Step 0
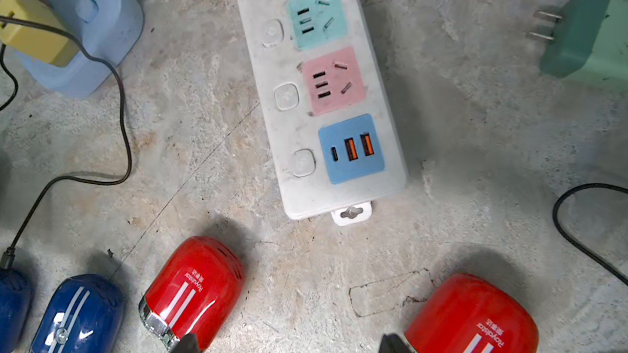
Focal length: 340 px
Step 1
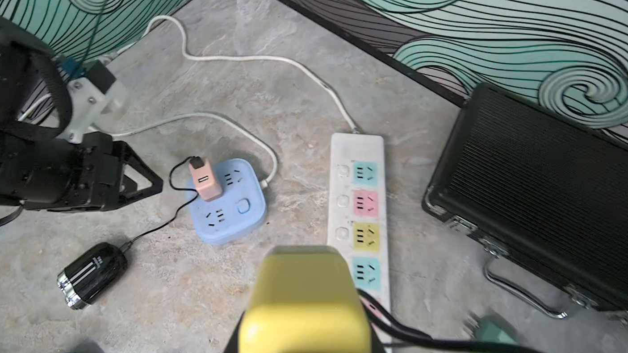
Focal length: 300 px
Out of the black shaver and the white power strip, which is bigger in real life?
the white power strip
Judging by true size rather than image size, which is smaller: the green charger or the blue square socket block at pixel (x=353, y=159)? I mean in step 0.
the blue square socket block
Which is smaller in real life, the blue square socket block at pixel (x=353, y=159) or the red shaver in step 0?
the blue square socket block
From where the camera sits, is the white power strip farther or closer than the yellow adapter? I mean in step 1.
farther
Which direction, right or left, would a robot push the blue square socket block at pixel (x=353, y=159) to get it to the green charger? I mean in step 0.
right
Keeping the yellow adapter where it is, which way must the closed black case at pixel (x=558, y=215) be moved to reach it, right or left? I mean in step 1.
left
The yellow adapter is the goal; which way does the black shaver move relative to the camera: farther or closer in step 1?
closer
